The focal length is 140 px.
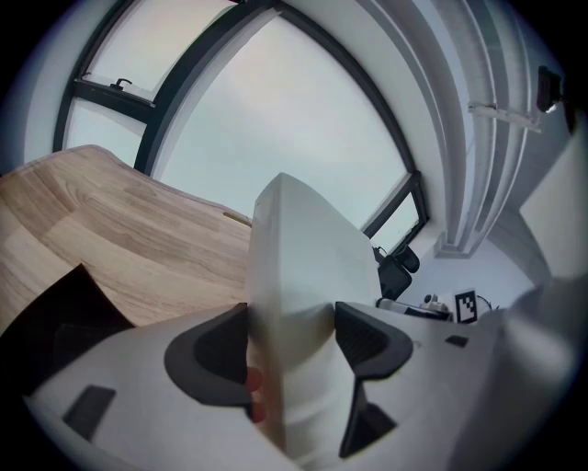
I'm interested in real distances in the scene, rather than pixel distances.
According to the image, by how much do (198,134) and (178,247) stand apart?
2.246 feet

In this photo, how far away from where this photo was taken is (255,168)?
0.74 meters

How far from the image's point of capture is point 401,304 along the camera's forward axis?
162 mm

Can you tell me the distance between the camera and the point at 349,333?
70 mm

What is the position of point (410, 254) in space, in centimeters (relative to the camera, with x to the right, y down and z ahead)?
(111.8, 18.7, 109.2)

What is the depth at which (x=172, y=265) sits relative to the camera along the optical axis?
19.8cm

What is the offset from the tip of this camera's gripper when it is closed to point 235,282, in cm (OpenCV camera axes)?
(-12.8, 4.7, 15.9)

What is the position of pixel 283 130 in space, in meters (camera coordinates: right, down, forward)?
(-0.054, -0.576, 0.656)

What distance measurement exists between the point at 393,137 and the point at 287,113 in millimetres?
840

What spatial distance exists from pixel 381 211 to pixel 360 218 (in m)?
0.22

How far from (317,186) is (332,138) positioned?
0.32 meters

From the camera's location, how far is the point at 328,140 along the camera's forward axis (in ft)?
2.45

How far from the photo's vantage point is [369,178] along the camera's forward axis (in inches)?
38.57

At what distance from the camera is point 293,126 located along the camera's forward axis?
2.157 feet

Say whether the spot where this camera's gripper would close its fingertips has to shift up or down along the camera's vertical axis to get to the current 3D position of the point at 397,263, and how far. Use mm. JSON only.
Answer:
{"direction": "down", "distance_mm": 218}

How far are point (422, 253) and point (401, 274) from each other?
70.2cm

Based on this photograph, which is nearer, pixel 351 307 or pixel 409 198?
pixel 351 307

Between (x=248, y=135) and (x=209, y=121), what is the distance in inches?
8.62

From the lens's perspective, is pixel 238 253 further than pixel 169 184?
No

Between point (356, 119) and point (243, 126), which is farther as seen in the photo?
point (356, 119)

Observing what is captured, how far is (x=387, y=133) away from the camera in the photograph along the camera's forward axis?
79.4 centimetres

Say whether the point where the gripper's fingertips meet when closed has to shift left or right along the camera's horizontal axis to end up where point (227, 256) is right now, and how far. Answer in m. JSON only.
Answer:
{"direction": "left", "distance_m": 0.167}

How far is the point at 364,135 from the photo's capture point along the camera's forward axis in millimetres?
773

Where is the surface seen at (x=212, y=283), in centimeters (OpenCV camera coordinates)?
(-15.1, 9.2, 23.1)

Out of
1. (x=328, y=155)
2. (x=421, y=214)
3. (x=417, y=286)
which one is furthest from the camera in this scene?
(x=417, y=286)

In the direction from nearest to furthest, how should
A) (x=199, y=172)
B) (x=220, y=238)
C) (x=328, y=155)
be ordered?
(x=220, y=238)
(x=199, y=172)
(x=328, y=155)

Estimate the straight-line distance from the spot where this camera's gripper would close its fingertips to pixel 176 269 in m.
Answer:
0.23
